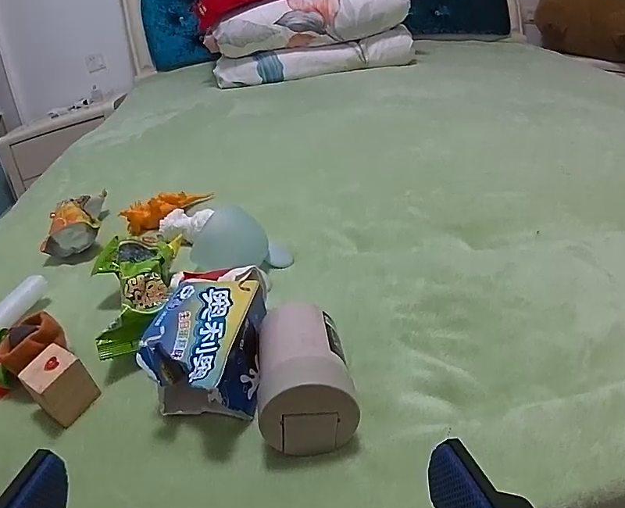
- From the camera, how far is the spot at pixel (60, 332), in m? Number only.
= 0.301
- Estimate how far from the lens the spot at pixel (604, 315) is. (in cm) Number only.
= 29.1
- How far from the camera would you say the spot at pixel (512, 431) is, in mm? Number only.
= 225
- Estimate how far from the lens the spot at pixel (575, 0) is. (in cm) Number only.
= 176.7
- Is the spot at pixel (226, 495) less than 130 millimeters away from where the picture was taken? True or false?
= false
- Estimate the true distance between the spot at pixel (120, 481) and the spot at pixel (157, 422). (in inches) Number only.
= 1.7
